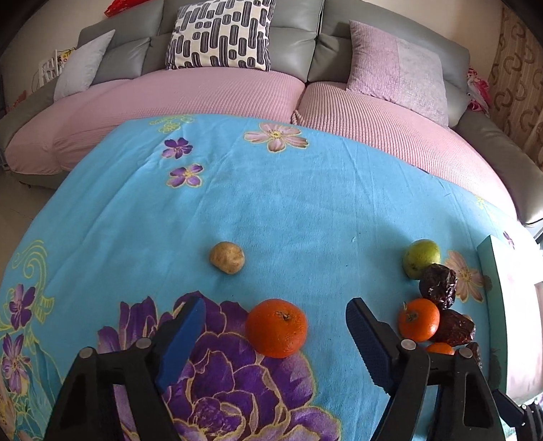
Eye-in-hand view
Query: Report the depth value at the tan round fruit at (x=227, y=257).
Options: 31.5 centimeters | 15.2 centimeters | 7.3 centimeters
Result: 15.2 centimeters
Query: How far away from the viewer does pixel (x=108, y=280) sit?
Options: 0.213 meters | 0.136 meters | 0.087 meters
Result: 0.136 meters
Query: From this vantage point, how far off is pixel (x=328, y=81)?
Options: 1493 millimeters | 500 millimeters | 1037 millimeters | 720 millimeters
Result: 720 millimeters
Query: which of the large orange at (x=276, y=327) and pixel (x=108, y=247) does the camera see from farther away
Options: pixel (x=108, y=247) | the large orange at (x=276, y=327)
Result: pixel (x=108, y=247)
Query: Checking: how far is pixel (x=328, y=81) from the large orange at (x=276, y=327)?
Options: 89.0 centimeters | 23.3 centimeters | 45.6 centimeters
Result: 89.0 centimeters
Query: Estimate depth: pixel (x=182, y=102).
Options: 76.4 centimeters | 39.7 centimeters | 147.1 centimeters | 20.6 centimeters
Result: 39.7 centimeters
